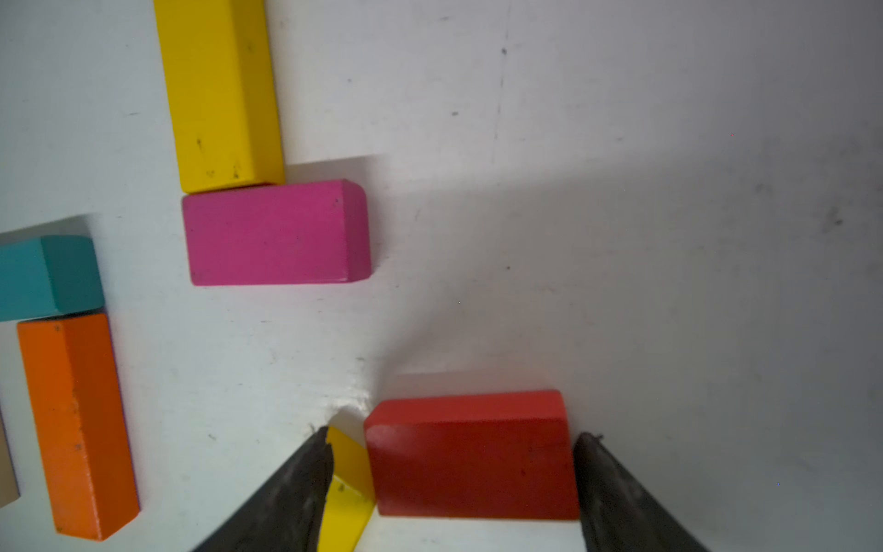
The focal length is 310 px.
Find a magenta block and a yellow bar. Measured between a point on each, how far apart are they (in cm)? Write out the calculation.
Magenta block: at (265, 234), depth ≈ 9.5 cm
Yellow bar: at (213, 33), depth ≈ 9.3 cm
Offset across the image ≈ 5.8 cm
Depth offset = 9.5 - 9.3 = 0.2 cm
Total distance = √(offset across the image² + depth offset²) = √(5.8² + 0.2²) = 5.8 cm
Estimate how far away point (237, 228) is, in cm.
9.8
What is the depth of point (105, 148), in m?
0.12
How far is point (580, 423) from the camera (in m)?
0.10
